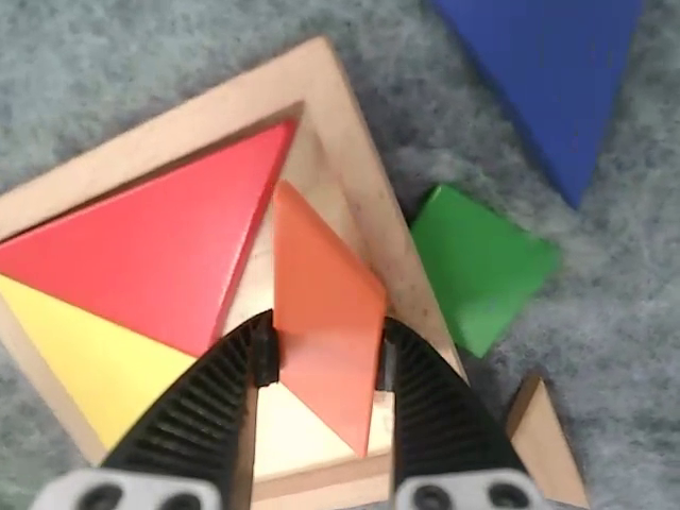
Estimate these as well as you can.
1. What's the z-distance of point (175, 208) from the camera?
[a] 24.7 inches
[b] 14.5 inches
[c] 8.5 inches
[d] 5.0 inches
d
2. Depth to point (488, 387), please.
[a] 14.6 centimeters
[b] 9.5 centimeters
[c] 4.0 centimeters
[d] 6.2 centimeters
a
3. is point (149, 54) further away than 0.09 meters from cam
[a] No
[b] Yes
b
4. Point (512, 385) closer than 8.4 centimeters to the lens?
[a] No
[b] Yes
a
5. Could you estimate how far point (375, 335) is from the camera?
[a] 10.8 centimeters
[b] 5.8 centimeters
a
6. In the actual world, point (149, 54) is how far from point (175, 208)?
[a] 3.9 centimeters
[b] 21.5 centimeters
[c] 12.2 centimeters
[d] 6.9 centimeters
a
